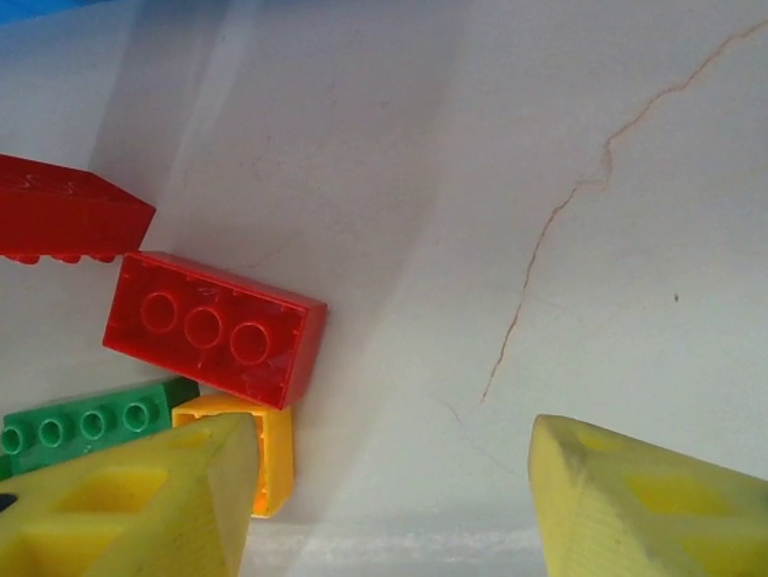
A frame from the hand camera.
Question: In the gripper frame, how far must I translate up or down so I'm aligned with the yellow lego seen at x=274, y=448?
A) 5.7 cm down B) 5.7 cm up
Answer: A

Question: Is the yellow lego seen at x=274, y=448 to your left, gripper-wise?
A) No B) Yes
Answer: B

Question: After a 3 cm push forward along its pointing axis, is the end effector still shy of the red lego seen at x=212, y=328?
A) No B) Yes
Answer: B

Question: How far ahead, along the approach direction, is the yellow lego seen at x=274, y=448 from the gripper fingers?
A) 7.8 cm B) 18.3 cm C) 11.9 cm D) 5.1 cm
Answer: D

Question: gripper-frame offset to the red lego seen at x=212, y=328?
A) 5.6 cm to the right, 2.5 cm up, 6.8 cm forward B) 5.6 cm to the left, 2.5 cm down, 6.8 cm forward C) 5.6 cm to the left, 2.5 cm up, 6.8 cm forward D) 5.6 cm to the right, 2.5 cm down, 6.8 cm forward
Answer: B

